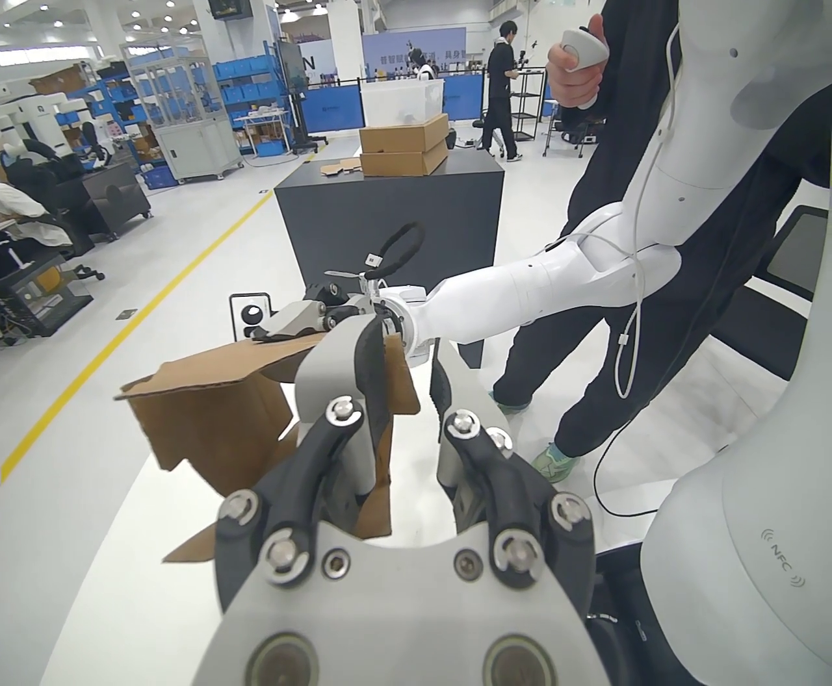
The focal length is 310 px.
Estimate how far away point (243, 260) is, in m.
2.556
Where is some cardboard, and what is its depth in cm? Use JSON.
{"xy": [417, 136], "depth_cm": 87.5}
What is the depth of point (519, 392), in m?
1.199
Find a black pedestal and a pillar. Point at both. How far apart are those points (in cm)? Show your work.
Black pedestal: pixel (339, 220), depth ≈ 103.0 cm
Pillar: pixel (345, 27), depth ≈ 520.9 cm
Offset in the image plane ≈ 538.4 cm
Depth offset = 520.9 − 103.0 = 417.9 cm
Straight-line distance = √(offset in the image plane² + depth offset²) = √(538.4² + 417.9²) = 681.6 cm
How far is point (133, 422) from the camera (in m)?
1.412
